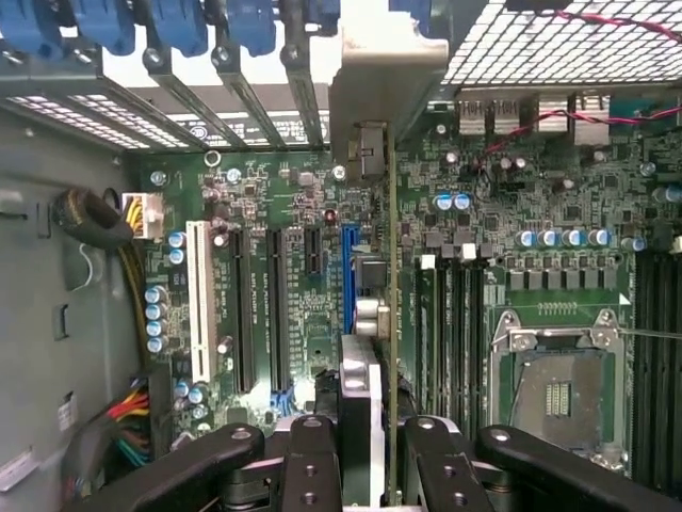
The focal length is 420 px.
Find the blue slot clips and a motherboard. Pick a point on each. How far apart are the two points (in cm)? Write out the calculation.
Blue slot clips: pixel (175, 27), depth ≈ 10.8 cm
Motherboard: pixel (299, 288), depth ≈ 23.4 cm
Offset across the image ≈ 7.9 cm
Depth offset = 23.4 - 10.8 = 12.6 cm
Straight-line distance = sqrt(offset across the image^2 + depth offset^2) = sqrt(7.9^2 + 12.6^2) = 14.9 cm
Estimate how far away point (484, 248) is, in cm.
21.4
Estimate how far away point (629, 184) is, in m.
0.231
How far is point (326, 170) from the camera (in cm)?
23.1
